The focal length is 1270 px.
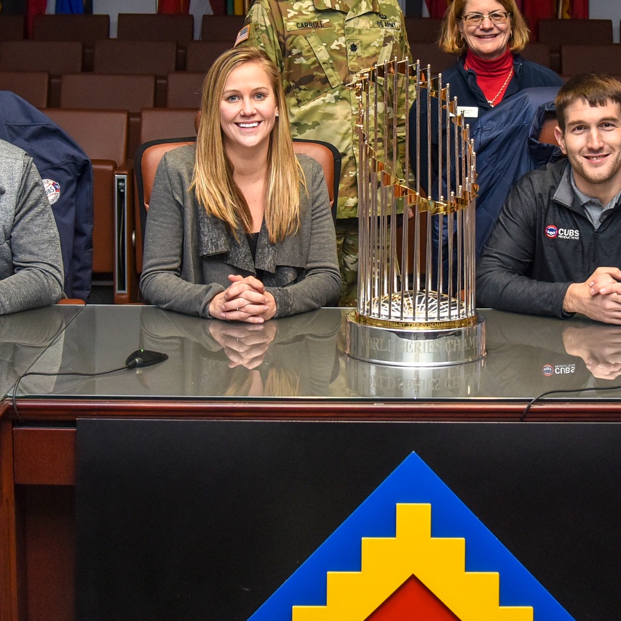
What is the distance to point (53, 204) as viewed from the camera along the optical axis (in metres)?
2.68

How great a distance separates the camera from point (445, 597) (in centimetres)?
159

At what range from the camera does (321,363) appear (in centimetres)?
184

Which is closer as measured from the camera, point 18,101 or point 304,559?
point 304,559

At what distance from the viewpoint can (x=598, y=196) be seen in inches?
90.4

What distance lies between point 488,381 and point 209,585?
46 cm

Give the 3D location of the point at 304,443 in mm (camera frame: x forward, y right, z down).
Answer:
(1624, -6, 170)

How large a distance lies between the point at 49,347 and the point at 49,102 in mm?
3634

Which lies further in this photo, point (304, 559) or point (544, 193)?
point (544, 193)

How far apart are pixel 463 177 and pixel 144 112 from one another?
8.83 ft

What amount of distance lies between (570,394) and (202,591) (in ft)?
1.77

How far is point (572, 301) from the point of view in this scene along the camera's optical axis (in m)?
2.13

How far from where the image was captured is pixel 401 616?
5.26 feet

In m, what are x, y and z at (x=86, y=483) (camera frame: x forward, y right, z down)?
(1.66, -0.29, 0.22)

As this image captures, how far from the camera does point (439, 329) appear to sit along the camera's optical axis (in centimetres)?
182

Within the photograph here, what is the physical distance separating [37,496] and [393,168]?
68 cm

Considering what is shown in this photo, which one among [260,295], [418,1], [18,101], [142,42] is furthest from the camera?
[418,1]

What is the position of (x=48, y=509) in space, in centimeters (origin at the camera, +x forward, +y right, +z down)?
(181, -36, 28)

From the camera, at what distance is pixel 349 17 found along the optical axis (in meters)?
2.79

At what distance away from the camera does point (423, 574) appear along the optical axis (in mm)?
1592

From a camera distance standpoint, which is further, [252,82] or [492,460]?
[252,82]

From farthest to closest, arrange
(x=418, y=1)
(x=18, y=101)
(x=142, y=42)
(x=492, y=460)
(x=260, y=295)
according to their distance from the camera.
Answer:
(x=418, y=1), (x=142, y=42), (x=18, y=101), (x=260, y=295), (x=492, y=460)

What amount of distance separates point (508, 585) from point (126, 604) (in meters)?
0.49
